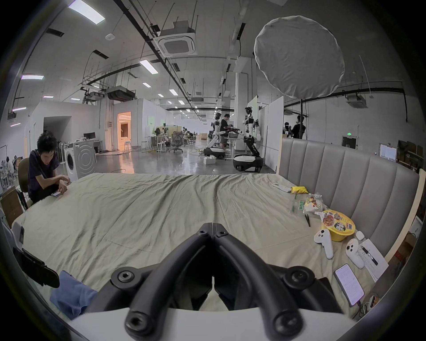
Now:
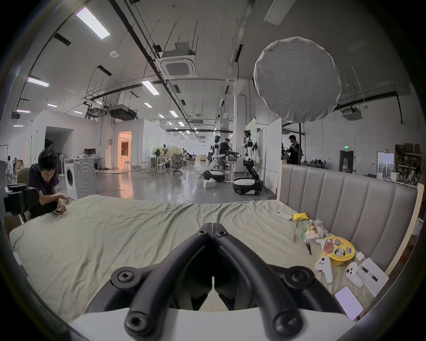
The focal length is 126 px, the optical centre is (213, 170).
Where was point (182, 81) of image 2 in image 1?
[181, 59]
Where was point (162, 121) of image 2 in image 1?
[162, 100]
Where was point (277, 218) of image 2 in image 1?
[276, 189]
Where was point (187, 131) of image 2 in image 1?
[187, 110]
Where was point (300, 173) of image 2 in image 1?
[300, 146]
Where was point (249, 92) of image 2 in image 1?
[251, 71]
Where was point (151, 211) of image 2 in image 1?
[149, 182]
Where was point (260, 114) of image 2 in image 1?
[262, 94]
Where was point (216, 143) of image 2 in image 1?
[217, 120]
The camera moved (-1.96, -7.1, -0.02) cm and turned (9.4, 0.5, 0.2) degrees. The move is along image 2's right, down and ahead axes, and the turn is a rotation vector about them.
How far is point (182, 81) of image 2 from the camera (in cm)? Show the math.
In image 1: (181, 59)
Lens distortion: too large to triangulate
Estimated depth ≈ 555.8 cm
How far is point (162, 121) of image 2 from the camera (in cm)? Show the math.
In image 1: (162, 100)
Lens distortion: too large to triangulate
Estimated depth ≈ 730.1 cm
